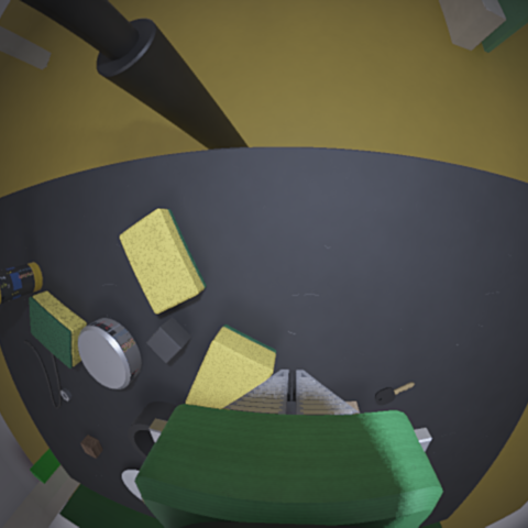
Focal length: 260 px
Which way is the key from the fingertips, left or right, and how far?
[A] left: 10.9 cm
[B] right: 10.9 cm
B

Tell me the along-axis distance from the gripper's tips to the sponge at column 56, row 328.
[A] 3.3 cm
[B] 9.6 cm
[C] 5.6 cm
B

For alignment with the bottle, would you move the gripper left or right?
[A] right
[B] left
B

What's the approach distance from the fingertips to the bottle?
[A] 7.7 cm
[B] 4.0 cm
A

